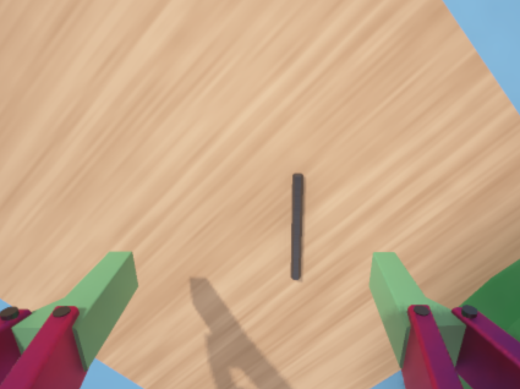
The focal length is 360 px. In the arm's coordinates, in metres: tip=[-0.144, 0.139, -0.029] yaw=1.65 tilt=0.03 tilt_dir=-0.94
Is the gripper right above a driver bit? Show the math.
Driver bit: pixel (296, 224)
Going straight down, the gripper lands at: (261, 229)
Offset right in the image ≈ 0.018 m
Offset up in the image ≈ 0.006 m
Image right, in the arm's axes = (cos(yaw), sin(yaw)) = (cos(1.65), sin(1.65)) = (-0.079, 0.997)
Image up, in the arm's axes = (-sin(yaw), cos(yaw)) = (-0.997, -0.079)
Move = offset right · image right + offset up · image up = 0.018 · (-0.079, 0.997) + 0.006 · (-0.997, -0.079) = (-0.007, 0.017) m
New position = tip + move = (-0.144, 0.139) + (-0.007, 0.017) = (-0.151, 0.156) m
Length of the move = √((-0.007)² + 0.017²) = 0.018 m
Lined up (within 0.02 m)? 0.018 < 0.02, so yes
